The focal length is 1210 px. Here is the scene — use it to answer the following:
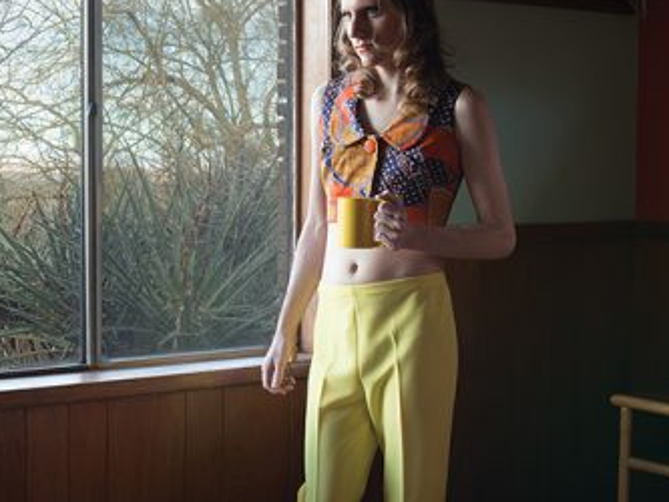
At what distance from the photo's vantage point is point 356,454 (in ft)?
8.01

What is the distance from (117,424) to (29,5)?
0.90 m

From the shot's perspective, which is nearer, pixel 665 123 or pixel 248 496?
pixel 248 496

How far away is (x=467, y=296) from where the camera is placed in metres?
3.09

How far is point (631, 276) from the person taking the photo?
11.3ft

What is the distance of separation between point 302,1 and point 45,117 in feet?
2.25

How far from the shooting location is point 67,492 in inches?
97.3

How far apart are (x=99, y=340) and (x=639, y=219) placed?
1.61m

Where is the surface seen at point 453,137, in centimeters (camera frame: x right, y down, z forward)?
(24, -23, 242)

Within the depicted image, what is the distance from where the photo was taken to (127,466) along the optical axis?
2550 millimetres

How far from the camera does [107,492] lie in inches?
99.5

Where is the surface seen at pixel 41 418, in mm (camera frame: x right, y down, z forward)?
(-595, 341, 2426)

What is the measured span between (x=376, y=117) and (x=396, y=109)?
0.05 m

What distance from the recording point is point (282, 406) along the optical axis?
2772 millimetres

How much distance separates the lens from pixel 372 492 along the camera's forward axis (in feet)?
9.64

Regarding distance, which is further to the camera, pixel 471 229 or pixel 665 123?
pixel 665 123

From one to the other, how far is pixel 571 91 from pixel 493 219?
3.25ft

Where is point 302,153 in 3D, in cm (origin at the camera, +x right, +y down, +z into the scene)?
(-8, -23, 283)

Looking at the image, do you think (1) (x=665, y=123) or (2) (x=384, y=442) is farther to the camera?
(1) (x=665, y=123)

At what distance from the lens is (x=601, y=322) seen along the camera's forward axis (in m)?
3.39

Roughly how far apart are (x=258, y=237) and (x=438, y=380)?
662 millimetres
